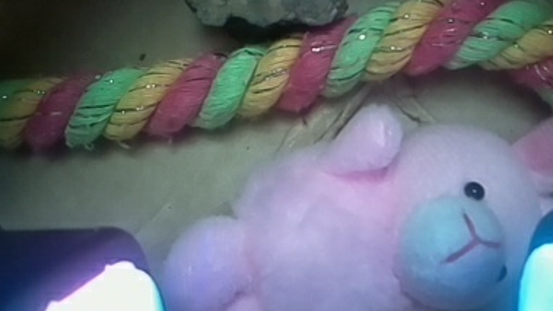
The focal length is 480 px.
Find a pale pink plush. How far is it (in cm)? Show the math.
Position in the image: (368, 234)
Endpoints: (344, 131), (448, 308)
Span in pixels = √((448 − 344)² + (308 − 131)²) = 205 px
Physical span ≈ 3.9 cm
Distance from the camera = focal length × physical span ÷ span in pixels = 480 × 3.9 ÷ 205 = 9.1 cm
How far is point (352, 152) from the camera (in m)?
0.09
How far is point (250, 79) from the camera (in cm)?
11.1
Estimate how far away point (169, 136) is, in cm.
12.5
